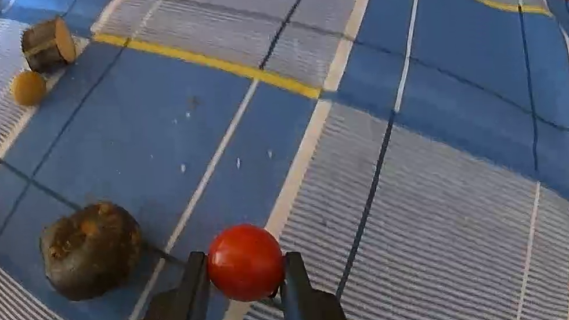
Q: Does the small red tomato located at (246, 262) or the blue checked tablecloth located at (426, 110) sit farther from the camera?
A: The blue checked tablecloth is the more distant one.
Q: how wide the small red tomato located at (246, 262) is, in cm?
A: 2.5cm wide.
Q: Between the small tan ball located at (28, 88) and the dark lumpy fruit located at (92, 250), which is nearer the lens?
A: Should be the dark lumpy fruit.
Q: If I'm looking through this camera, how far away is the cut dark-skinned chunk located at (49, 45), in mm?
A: Around 192mm.
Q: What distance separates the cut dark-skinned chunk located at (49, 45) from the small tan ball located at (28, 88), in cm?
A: Approximately 3.0cm.
